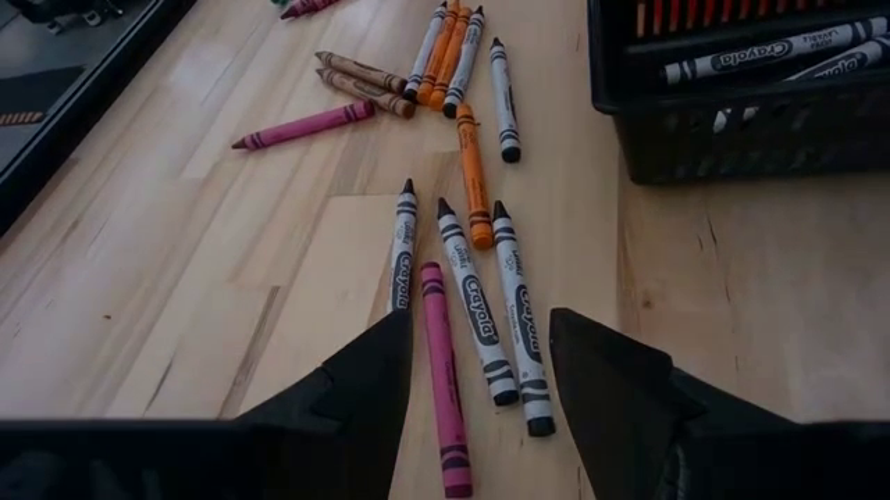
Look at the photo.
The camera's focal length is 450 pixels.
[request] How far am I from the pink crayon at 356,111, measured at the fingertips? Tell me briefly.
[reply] It measures 18.1 cm.
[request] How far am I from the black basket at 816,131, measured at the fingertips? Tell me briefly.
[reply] It measures 11.7 cm.
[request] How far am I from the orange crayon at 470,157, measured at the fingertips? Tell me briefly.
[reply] It measures 11.2 cm.
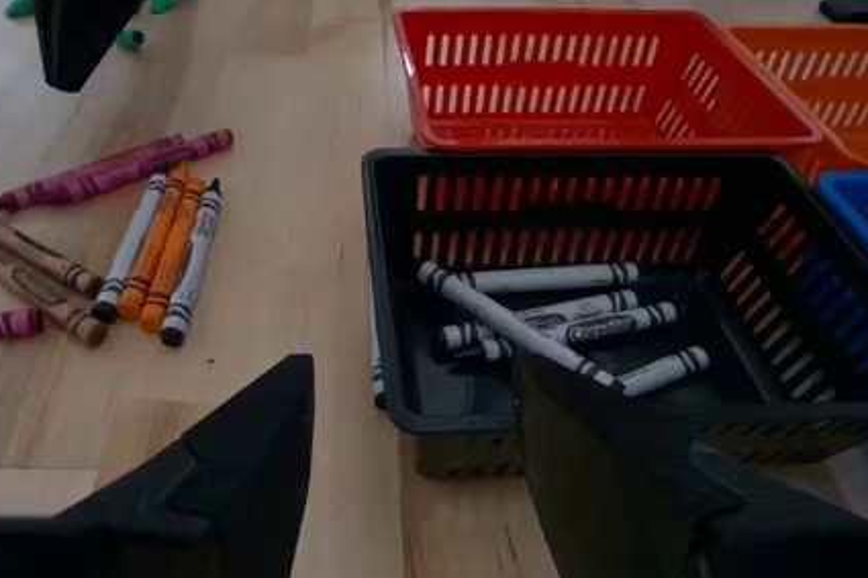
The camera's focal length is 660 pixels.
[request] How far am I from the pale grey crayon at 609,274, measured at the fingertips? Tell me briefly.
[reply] It measures 17.2 cm.
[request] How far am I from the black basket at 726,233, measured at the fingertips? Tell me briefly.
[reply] It measures 19.8 cm.
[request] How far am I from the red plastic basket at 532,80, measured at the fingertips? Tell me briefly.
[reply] It measures 26.0 cm.
